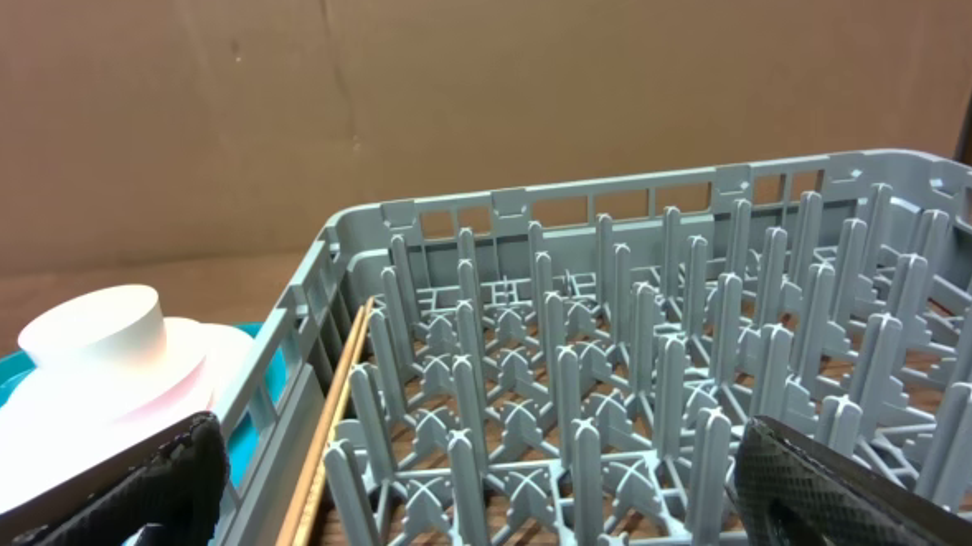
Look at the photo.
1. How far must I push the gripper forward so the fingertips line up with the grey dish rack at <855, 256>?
26.8 cm.
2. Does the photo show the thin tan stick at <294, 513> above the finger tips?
No.
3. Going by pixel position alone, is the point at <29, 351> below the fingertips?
No.
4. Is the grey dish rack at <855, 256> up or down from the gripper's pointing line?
Down.
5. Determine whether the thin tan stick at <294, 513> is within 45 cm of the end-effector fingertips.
Yes.
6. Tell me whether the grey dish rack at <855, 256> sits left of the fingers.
No.
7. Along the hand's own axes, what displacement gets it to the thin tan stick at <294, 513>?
9.5 cm to the left, 16.5 cm down and 11.8 cm forward.
